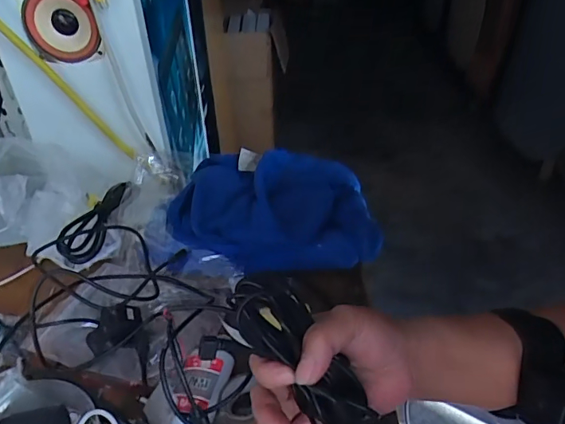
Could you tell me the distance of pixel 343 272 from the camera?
0.436 m

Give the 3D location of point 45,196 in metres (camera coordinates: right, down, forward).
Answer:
(-0.251, -0.016, 0.485)

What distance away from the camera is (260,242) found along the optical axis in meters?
0.426

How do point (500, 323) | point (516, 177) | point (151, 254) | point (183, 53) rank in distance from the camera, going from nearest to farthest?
point (500, 323), point (151, 254), point (183, 53), point (516, 177)

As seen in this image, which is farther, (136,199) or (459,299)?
(459,299)

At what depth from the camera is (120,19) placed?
1.526 ft

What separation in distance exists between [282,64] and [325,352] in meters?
1.510

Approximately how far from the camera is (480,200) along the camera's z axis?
5.384 ft

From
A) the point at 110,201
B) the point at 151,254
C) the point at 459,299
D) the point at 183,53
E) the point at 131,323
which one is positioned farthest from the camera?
the point at 459,299

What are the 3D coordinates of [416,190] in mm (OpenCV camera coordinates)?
(483, -76, 1673)

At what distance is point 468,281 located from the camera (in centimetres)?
136.8

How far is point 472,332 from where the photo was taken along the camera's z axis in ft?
1.072

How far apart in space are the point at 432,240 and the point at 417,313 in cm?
34.6

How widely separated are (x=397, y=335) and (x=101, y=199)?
1.252ft

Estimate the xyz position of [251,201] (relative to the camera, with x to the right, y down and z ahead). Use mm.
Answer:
(-30, -10, 442)

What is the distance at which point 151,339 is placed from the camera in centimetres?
39.2

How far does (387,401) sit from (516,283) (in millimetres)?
1216

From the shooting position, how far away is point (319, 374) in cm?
26.8

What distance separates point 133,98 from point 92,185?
0.109m

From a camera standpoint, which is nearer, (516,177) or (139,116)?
(139,116)

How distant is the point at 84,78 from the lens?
1.618ft

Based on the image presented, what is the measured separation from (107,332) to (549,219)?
61.46 inches

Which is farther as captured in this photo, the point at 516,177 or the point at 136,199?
the point at 516,177
